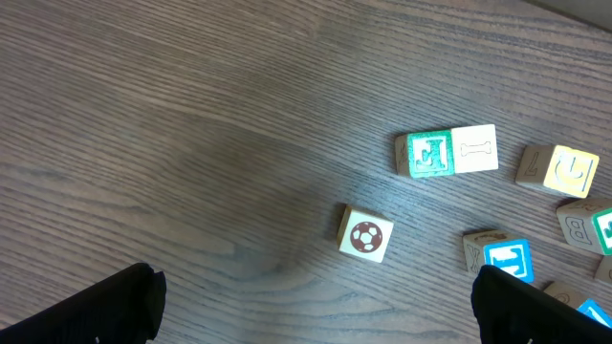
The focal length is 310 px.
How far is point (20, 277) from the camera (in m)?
0.245
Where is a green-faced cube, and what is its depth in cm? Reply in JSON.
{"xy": [585, 216], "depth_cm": 21.3}
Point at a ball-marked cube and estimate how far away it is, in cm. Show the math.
Location: (364, 233)
Edge pixels: (340, 227), (388, 241)
Size in pixels = √((388 - 340)² + (241 - 227)²) = 50 px
Physical size ≈ 3.3 cm
Depth = focal length · physical size / size in pixels = 310 · 3.3 / 50 = 20.5 cm
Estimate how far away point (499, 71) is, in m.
0.238
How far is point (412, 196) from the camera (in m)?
0.240
